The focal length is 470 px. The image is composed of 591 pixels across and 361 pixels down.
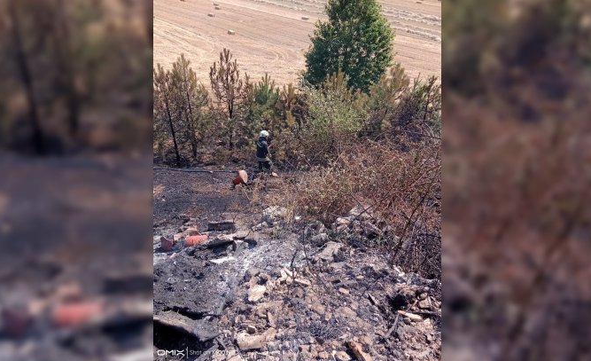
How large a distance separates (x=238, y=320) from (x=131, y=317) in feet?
6.34

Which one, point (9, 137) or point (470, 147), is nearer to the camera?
point (470, 147)

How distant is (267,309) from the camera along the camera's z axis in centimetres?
273

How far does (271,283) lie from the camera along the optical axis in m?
3.00

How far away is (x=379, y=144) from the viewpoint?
14.3 feet

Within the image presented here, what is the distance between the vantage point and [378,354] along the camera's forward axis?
224 centimetres

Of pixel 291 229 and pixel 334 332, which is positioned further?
pixel 291 229

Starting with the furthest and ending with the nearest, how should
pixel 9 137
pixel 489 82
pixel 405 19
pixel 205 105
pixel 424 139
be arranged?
1. pixel 405 19
2. pixel 205 105
3. pixel 424 139
4. pixel 9 137
5. pixel 489 82

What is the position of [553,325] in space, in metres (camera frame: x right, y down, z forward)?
(0.34, 0.19, 0.63)

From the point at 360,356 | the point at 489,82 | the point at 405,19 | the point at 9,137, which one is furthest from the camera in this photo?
the point at 405,19

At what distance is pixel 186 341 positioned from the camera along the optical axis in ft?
7.86

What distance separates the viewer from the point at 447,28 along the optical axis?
594mm

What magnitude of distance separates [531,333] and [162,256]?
3131 millimetres

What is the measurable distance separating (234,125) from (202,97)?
59cm

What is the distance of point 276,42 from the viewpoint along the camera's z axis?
56.2ft

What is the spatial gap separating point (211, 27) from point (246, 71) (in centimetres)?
627

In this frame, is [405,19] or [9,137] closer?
[9,137]

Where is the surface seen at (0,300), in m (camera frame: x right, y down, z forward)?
(-0.62, 0.25, 0.99)

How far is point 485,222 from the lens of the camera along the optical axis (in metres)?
0.59

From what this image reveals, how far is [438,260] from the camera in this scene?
9.49 ft

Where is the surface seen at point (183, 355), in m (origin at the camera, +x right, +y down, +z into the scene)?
(-0.52, 0.81, 2.19)

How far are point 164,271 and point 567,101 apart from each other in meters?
2.92

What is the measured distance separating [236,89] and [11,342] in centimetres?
580
